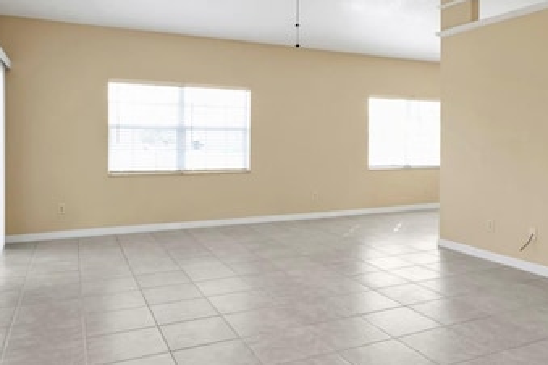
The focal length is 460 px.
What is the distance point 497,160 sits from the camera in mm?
4623

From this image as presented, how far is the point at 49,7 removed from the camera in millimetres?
5591

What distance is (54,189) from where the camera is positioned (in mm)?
6198

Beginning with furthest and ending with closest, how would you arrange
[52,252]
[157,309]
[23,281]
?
[52,252] → [23,281] → [157,309]

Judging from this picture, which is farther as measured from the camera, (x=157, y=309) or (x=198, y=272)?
(x=198, y=272)

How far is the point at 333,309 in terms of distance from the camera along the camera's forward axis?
3517 millimetres

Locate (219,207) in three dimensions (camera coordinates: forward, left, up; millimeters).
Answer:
(7080, 803, -356)

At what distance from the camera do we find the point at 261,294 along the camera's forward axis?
154 inches

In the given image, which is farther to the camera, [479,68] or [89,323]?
[479,68]

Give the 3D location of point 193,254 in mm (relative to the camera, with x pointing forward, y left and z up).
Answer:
(5346, 888, -792)

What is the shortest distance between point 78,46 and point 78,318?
406 cm

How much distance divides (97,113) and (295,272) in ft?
11.8

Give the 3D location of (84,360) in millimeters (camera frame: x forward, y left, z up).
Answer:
(2800, 1064, -1006)

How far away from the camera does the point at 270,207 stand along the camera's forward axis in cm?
743

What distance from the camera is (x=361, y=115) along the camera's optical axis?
7.99 meters

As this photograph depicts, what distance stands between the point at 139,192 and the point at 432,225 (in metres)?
4.36

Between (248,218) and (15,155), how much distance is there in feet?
10.6

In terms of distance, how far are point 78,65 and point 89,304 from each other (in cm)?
367

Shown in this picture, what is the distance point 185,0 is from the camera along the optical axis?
547cm

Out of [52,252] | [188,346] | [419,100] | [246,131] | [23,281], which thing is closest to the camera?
[188,346]

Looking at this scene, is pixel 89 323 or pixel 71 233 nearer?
pixel 89 323

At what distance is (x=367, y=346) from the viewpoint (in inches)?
113

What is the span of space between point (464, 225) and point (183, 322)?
3331mm
